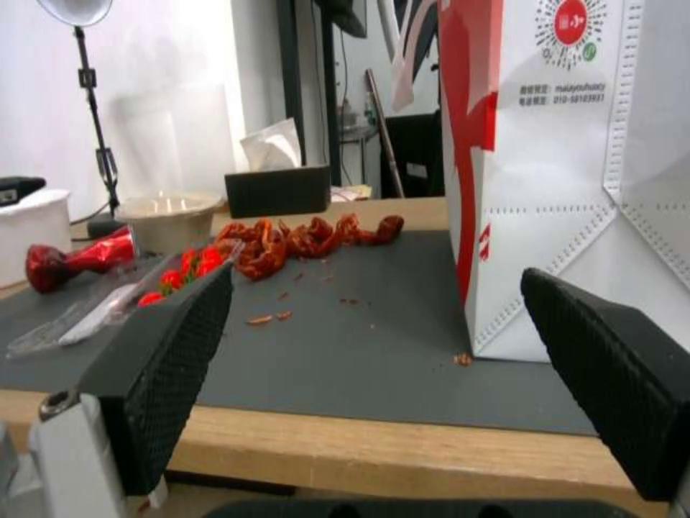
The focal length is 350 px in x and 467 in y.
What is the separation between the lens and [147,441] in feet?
0.25

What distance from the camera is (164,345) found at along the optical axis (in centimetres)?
8.2

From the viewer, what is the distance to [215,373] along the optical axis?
0.32m

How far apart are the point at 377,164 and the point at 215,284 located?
9.241 ft

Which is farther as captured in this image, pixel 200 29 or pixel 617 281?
pixel 200 29

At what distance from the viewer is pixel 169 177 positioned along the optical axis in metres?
0.93

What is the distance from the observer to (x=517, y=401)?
25.7 centimetres

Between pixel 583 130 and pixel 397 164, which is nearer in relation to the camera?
pixel 583 130

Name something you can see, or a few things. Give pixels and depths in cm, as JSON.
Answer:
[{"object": "takeout bag", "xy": [561, 179], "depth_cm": 25.6}]

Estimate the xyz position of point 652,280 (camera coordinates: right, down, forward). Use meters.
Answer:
(0.229, 0.012, 0.258)

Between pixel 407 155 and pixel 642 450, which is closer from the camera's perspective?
pixel 642 450

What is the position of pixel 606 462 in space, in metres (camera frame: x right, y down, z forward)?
(0.159, 0.093, 0.210)

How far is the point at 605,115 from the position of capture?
242 millimetres

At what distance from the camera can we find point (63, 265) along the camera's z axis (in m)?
0.51

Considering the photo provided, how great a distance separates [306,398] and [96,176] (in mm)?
981

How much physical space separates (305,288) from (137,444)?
38.2 cm

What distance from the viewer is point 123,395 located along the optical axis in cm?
6.9

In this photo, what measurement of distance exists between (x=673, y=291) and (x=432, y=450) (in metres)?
0.20
